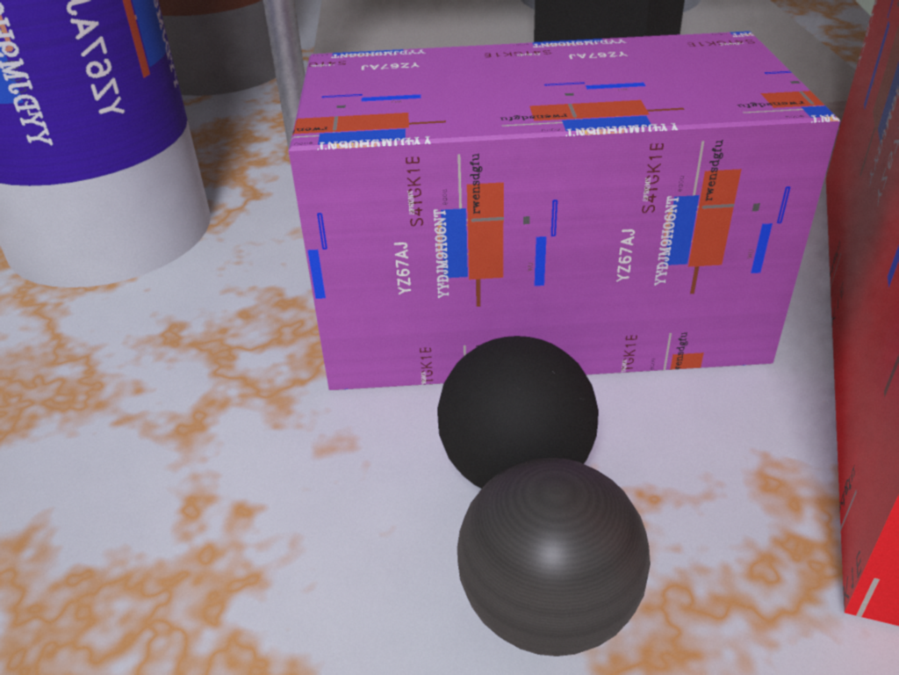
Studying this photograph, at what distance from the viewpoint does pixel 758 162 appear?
8.04 inches

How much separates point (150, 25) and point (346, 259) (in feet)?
0.389

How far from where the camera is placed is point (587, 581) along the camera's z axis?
0.153 m

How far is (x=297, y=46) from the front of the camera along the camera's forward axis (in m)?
0.329

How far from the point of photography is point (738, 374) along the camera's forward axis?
9.61 inches

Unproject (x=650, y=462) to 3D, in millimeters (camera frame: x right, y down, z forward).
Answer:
(53, 33, 218)

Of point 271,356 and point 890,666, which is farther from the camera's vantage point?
point 271,356

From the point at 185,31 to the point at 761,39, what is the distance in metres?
0.291

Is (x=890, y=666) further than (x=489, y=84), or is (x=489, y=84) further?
(x=489, y=84)

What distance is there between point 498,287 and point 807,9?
1.270 feet

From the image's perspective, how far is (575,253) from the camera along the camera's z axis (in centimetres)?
21.8

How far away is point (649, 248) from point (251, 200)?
18.1 cm

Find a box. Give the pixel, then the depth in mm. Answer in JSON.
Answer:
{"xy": [555, 202], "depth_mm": 208}

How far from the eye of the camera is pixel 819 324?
0.261 metres

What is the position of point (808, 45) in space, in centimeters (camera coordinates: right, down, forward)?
(18.2, -14.8, 41.9)

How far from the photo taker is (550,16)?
0.401 metres

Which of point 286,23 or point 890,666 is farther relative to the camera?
point 286,23

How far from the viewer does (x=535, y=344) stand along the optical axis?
0.646 feet
